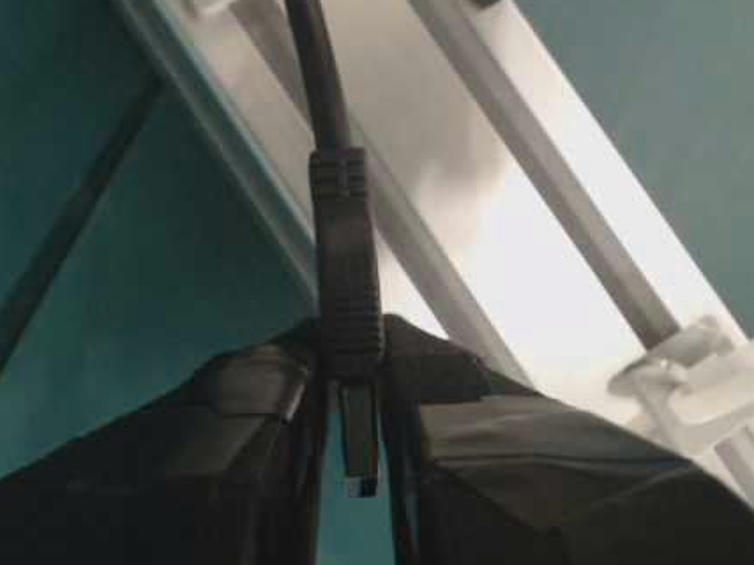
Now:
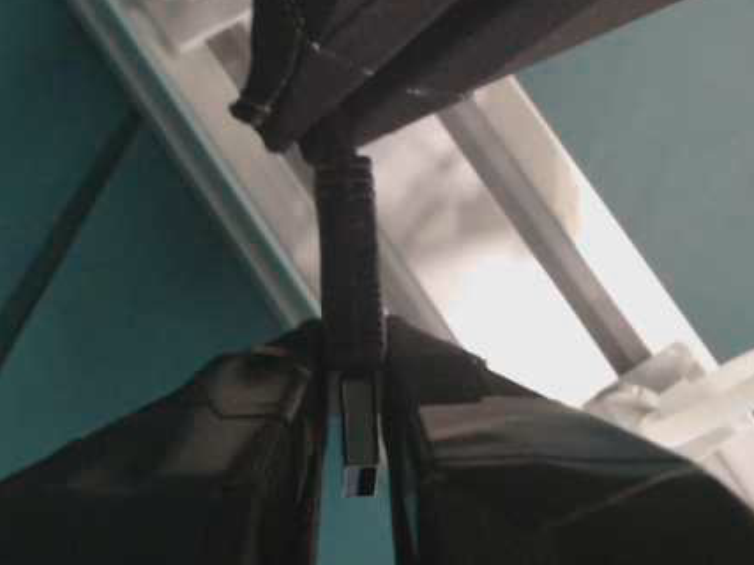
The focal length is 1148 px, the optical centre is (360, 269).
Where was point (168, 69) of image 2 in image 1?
[192, 36]
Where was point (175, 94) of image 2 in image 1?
[198, 62]
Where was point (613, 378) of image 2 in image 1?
[641, 352]
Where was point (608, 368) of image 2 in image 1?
[635, 341]
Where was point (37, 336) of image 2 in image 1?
[59, 307]
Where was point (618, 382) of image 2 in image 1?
[646, 356]
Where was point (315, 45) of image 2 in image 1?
moved
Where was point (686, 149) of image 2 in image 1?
[715, 118]
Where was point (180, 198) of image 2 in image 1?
[202, 168]
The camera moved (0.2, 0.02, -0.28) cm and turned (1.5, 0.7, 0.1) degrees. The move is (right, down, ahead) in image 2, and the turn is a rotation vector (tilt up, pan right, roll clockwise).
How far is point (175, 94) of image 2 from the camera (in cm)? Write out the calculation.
Same point in image 1: (198, 62)
Lens distortion: small
Without the rotation = (198, 62) rotated by (-1.5, -0.7, -0.1) degrees = (184, 93)
Parallax in x = 184 - 175 = 9 px, too small to triangulate
Estimated depth ~ 19.5 cm
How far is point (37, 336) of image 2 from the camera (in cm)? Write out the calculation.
Same point in image 1: (59, 307)
Lens distortion: small
Without the rotation = (59, 307) rotated by (-1.5, -0.7, -0.1) degrees = (44, 338)
Parallax in x = 44 - 37 = 7 px, too small to triangulate
Estimated depth ~ 20.8 cm
